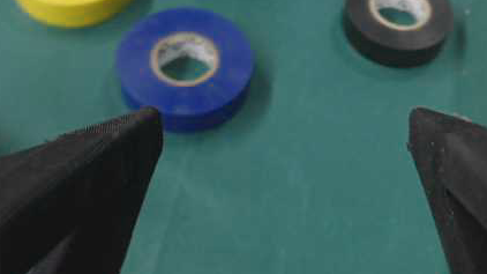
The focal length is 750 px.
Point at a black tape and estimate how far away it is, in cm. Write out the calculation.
Location: (389, 45)
Edges: (344, 17), (452, 17)
Span in pixels = 452 − 344 = 108 px
Physical span ≈ 6.5 cm
Distance from the camera = focal length × physical span ÷ span in pixels = 750 × 6.5 ÷ 108 = 45.1 cm
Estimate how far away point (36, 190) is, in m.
0.100
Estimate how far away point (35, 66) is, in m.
0.415
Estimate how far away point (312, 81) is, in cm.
43.0
